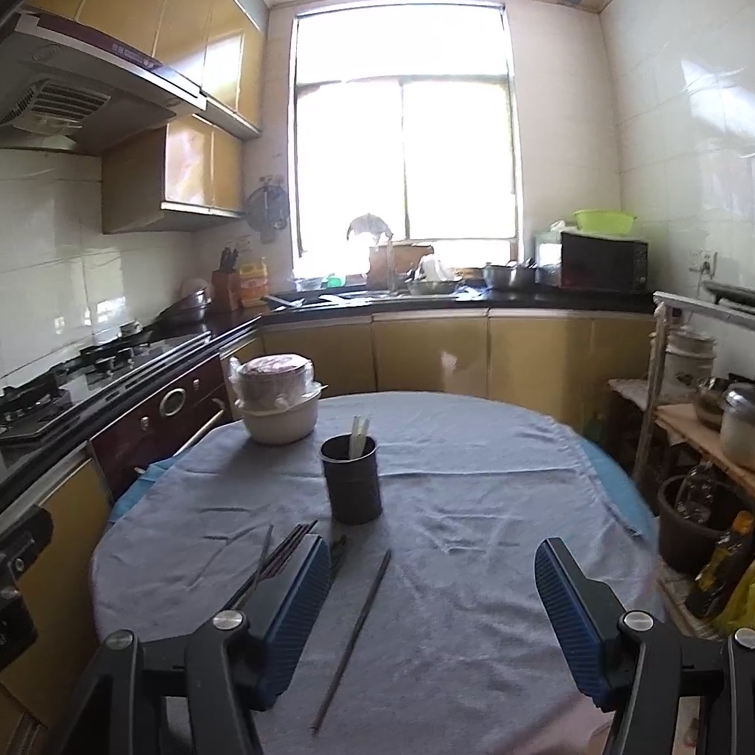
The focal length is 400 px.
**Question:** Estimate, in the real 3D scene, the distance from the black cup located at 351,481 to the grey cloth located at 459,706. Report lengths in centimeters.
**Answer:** Close to 30.4 centimeters.

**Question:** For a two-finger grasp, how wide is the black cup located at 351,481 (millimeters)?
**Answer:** 69 millimeters, roughly.

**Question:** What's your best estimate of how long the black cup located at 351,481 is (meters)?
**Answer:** I'd say 0.125 meters.

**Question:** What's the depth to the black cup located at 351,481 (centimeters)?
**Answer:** Somewhere near 50.2 centimeters.

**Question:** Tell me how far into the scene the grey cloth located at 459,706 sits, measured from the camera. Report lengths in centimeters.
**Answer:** Around 29.1 centimeters.

